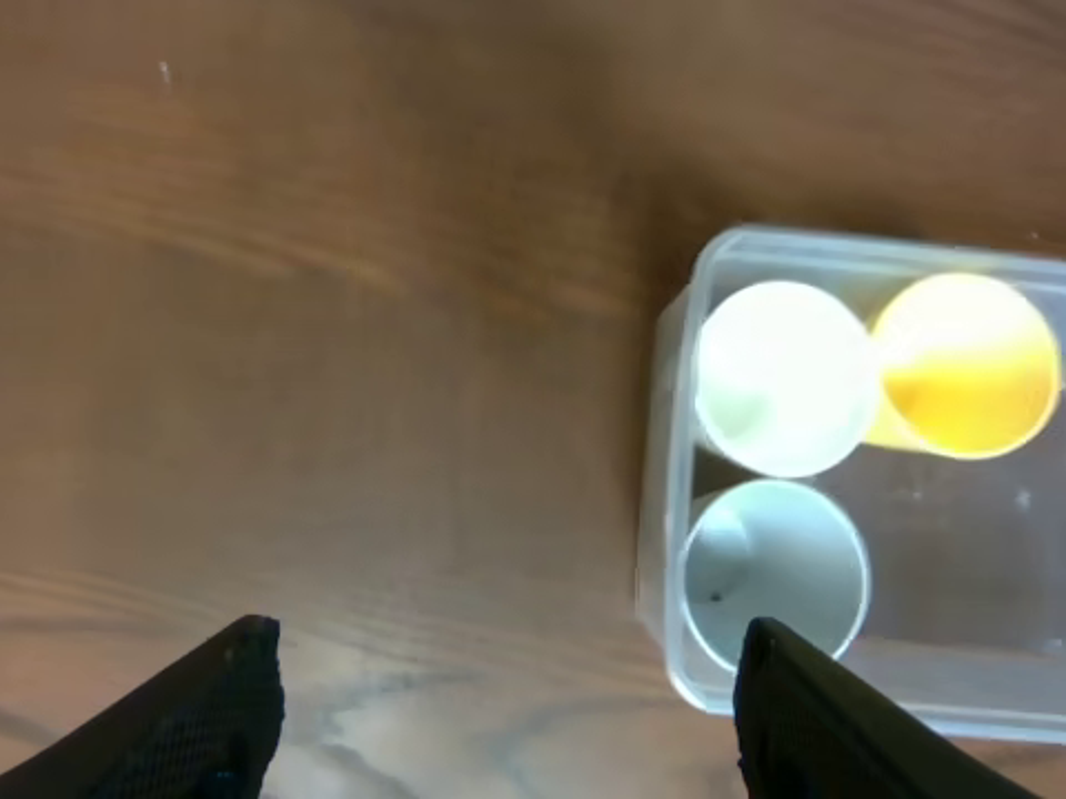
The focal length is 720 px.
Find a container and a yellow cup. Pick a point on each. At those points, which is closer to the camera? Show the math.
Container: pixel (1029, 642), depth: about 37.1 cm
Yellow cup: pixel (969, 347), depth: about 31.1 cm
Comparison: 31.1 < 37.1
Closer to the camera: yellow cup
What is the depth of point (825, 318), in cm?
29.0
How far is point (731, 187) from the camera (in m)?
0.384
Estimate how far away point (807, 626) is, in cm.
29.5
